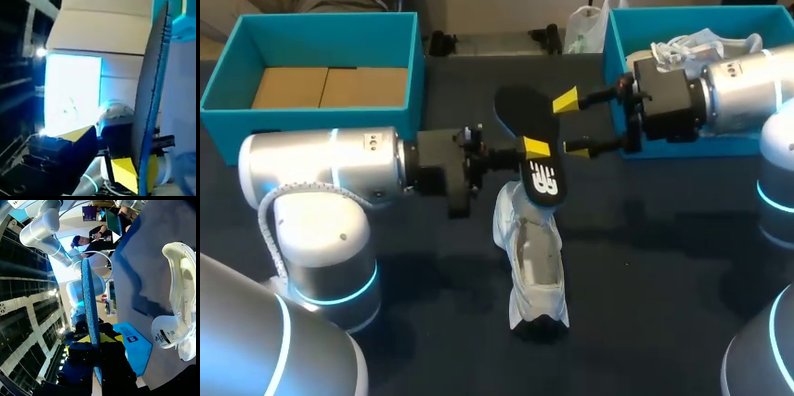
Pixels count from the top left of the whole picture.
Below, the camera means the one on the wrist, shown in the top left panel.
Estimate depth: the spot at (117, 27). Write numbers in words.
Two hundred one centimetres
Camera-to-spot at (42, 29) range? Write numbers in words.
Five hundred sixty-five centimetres
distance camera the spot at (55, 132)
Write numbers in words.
Two hundred one centimetres
